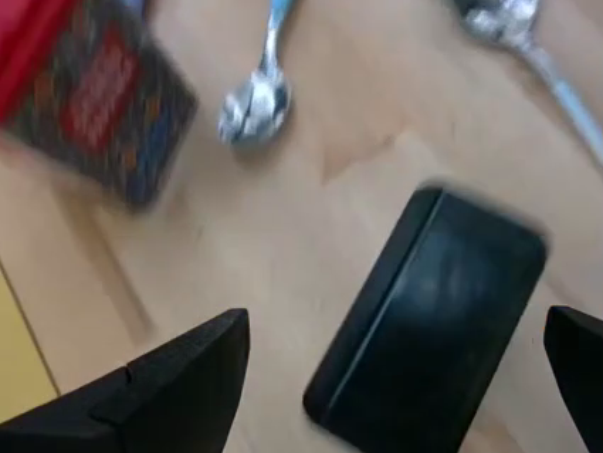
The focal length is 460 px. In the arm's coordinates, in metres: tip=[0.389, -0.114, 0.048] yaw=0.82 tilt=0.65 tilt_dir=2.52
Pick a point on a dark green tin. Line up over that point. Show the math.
Dark green tin: pixel (430, 331)
Spot straight below the gripper: (398, 326)
Error right in the picture ≈ 0.006 m
Error up in the picture ≈ -0.004 m
Picture right, in the arm's axes = (cos(yaw), sin(yaw)) = (cos(0.82), sin(0.82)) = (0.682, 0.731)
Picture up, in the arm's axes = (-sin(yaw), cos(yaw)) = (-0.731, 0.682)
Move = error right × picture right + error up × picture up = 0.006 × (0.682, 0.731) + (-0.004) × (-0.731, 0.682) = (0.007, 0.002) m
Goal = tip + move = (0.389, -0.114) + (0.007, 0.002) = (0.396, -0.112) m
Distance to move = √(0.007² + 0.002²) = 0.007 m
Lined up to begin with (within 0.02 m)? 0.007 < 0.02, so yes
